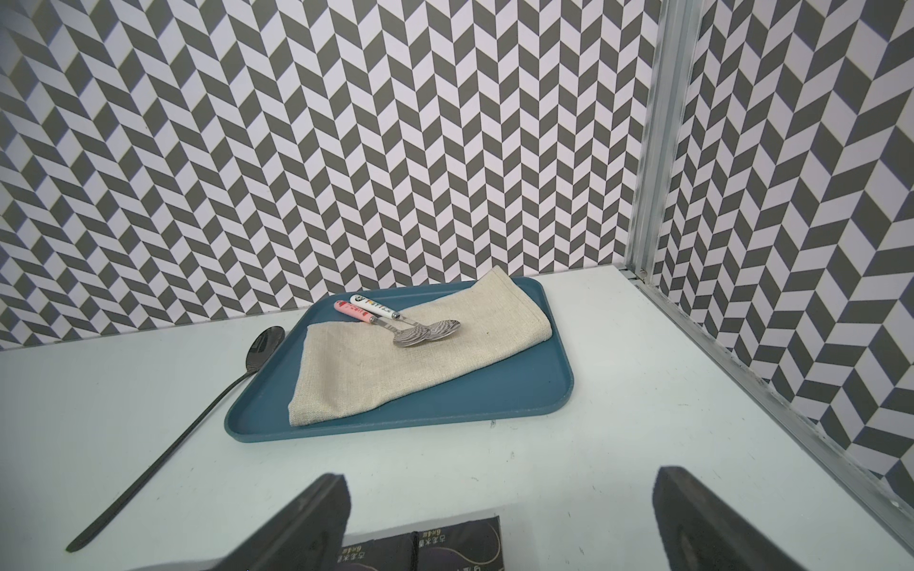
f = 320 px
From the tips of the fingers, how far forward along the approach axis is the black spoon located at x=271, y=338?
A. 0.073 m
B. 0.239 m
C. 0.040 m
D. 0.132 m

B. 0.239 m

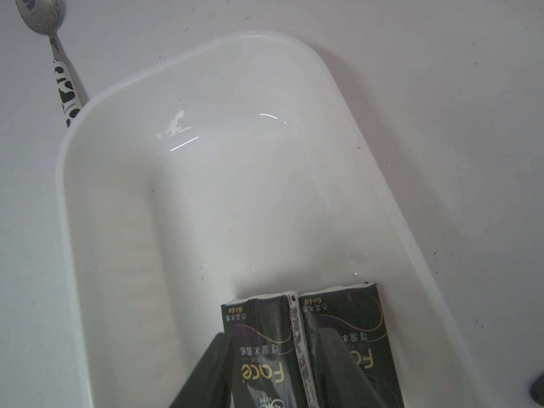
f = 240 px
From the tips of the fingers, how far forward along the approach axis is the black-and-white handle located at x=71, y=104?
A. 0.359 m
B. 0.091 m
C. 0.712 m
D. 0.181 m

D. 0.181 m

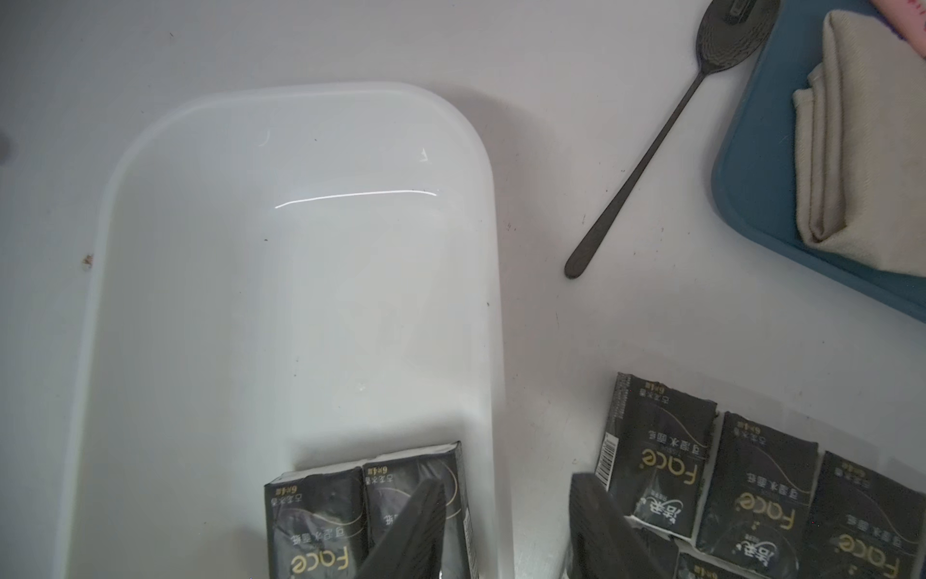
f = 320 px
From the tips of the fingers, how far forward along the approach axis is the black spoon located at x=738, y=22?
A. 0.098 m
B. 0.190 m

B. 0.190 m

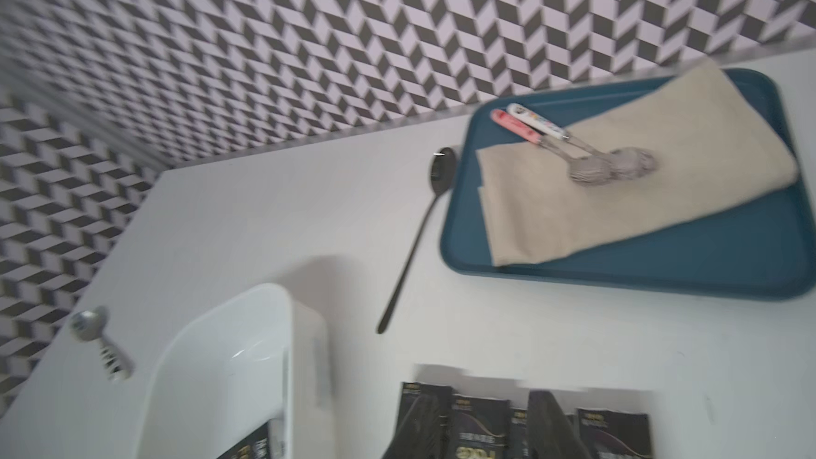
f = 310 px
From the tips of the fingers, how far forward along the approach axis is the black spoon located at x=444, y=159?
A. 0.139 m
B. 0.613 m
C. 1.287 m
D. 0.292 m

D. 0.292 m

